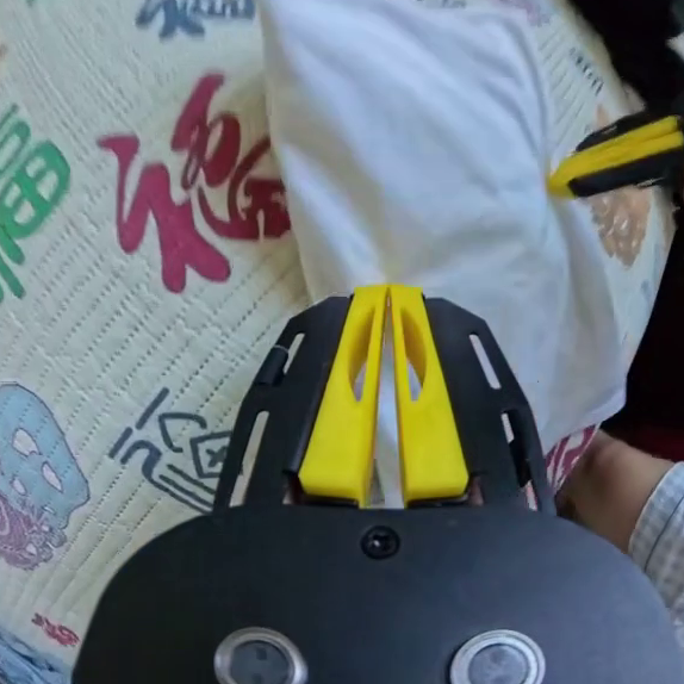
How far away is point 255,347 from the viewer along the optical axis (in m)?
0.19

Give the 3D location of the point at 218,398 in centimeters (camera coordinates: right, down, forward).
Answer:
(-7.0, 3.3, 18.5)

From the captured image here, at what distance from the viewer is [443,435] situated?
7.2 cm

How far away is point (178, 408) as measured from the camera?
0.18 meters

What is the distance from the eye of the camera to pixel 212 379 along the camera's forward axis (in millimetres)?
182

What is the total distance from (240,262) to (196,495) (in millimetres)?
142

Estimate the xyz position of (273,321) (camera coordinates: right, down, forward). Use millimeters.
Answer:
(-39, -11, 187)

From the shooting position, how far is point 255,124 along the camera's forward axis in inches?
6.52

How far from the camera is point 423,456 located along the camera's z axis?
0.227 ft

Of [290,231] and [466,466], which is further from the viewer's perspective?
[290,231]

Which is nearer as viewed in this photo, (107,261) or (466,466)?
(466,466)

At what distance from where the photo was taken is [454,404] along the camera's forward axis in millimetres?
78

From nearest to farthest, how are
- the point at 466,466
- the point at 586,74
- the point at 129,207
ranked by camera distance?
the point at 466,466, the point at 129,207, the point at 586,74

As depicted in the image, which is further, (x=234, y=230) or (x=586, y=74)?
(x=586, y=74)

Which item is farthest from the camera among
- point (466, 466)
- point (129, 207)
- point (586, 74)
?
point (586, 74)

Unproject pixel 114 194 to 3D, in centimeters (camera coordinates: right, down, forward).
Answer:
(-13.0, -7.4, 15.1)

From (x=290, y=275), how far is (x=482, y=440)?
0.473ft

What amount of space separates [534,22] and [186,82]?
0.39 meters

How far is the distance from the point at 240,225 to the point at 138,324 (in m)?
0.08

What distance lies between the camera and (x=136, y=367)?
0.17m

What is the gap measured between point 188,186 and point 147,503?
189 mm

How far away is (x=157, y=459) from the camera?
17.9 centimetres
